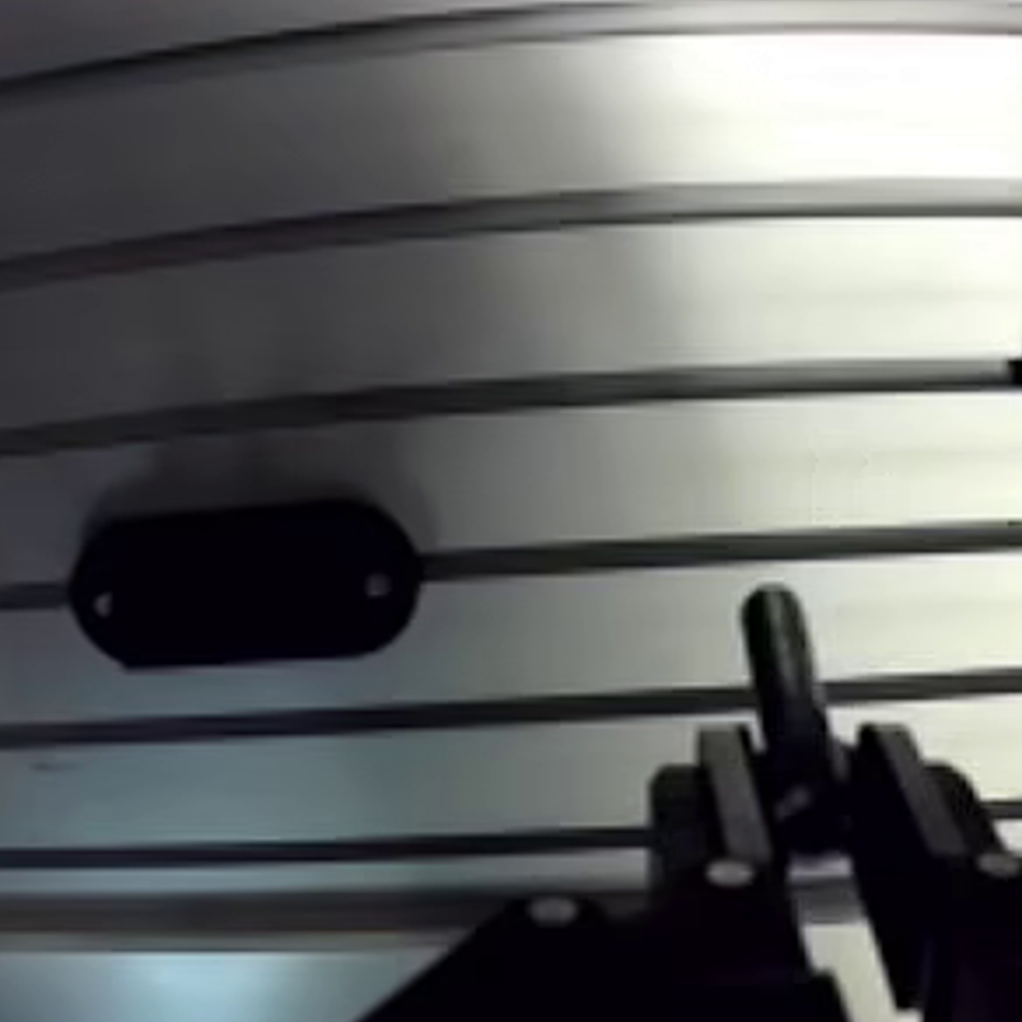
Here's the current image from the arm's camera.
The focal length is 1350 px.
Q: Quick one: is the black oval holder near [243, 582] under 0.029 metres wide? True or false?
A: false
